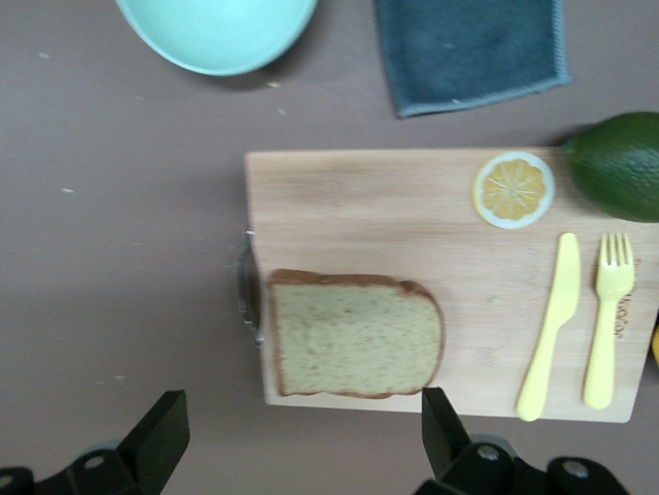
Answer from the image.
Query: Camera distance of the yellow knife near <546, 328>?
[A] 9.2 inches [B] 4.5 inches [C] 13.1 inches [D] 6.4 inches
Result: C
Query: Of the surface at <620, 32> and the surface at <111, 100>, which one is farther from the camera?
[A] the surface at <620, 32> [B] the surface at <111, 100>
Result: B
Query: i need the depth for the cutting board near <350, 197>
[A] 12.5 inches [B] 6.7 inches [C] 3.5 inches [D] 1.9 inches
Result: A
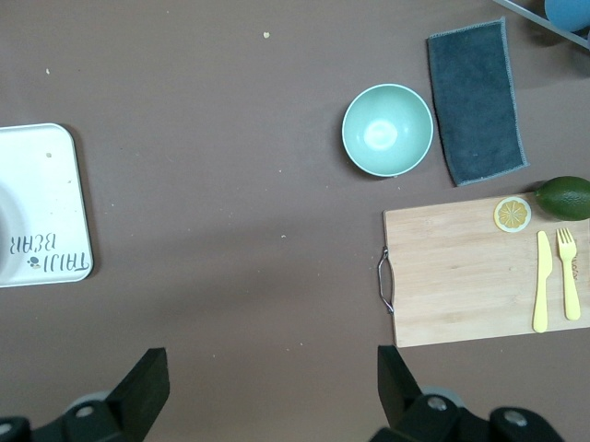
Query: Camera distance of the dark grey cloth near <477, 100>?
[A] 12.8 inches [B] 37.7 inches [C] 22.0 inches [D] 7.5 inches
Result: C
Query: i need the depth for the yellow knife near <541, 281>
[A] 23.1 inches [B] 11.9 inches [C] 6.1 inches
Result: A
